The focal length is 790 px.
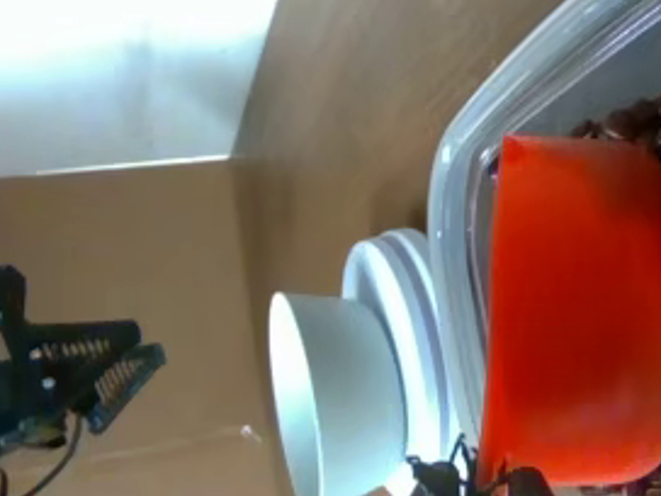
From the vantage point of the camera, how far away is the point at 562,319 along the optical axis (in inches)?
4.40

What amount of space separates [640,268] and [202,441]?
1136 mm

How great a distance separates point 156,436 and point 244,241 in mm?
297

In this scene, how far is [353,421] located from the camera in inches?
14.97

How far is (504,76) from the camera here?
0.17 metres

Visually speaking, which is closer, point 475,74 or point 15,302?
point 475,74

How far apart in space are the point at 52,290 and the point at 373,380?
35.40 inches

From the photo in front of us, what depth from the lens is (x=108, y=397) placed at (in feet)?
2.12

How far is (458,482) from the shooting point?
0.284ft

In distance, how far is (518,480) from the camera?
0.09 metres

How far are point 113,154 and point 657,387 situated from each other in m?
1.15

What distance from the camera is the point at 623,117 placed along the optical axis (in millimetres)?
165

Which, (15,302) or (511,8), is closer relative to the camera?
(511,8)

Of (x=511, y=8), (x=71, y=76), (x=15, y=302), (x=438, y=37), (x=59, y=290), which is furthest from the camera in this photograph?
(x=59, y=290)

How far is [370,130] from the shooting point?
539mm

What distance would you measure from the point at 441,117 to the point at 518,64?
24.8cm

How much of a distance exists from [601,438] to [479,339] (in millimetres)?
107

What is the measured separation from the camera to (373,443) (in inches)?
15.20

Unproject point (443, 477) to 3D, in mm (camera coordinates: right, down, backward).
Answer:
(13, 25, -88)

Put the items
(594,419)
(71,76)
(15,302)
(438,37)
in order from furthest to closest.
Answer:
(71,76) > (15,302) > (438,37) > (594,419)

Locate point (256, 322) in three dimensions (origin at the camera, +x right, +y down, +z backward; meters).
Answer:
(-0.100, 0.107, -1.204)

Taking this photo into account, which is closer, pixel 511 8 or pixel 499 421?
pixel 499 421

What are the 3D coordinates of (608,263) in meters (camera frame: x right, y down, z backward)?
(0.041, 0.002, -0.112)
